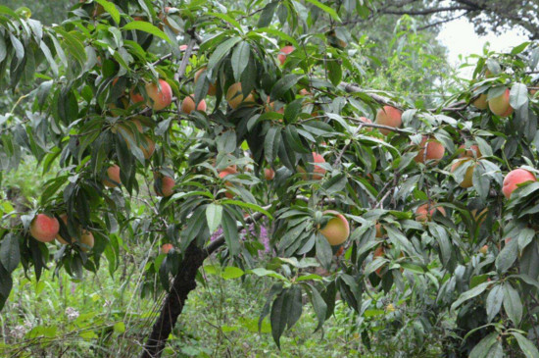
[request] Is the width of the ripe peach at <335, 229> above 0.1 m? Yes or no?
[reply] No
[request] What's the range from the camera to the ripe peach at <335, 229>?
[reply] 1.93 m
[request] Could you tell me how far apart the green leaf at <249, 206> and the ripe peach at <335, 229> really are?
[reply] 0.22 m
